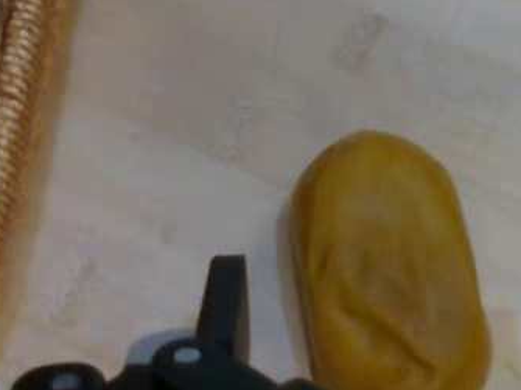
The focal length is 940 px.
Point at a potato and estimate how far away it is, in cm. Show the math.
Pixel: (386, 274)
Endpoints: (301, 300), (475, 269)
Size in pixels = √((475 − 301)² + (300 − 269)²) = 177 px
Real size ≈ 4.8 cm
Depth = focal length × real size ÷ size in pixels = 940 × 4.8 ÷ 177 = 25.5 cm
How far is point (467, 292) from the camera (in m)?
0.25
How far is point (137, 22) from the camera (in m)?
0.34
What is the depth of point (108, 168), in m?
0.33
